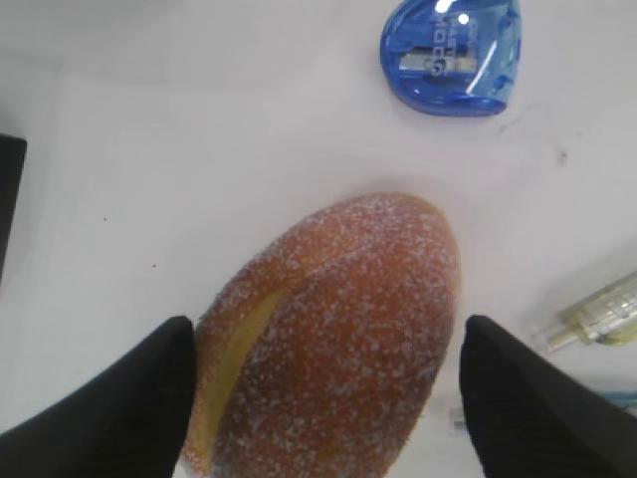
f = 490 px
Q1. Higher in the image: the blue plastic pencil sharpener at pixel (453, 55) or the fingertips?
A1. the blue plastic pencil sharpener at pixel (453, 55)

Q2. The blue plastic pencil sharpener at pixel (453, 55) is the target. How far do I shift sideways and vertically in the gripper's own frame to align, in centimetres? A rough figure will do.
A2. right 3 centimetres / up 7 centimetres

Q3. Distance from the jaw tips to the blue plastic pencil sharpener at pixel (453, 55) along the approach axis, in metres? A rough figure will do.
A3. 0.04 metres

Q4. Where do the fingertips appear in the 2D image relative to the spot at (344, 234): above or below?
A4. below

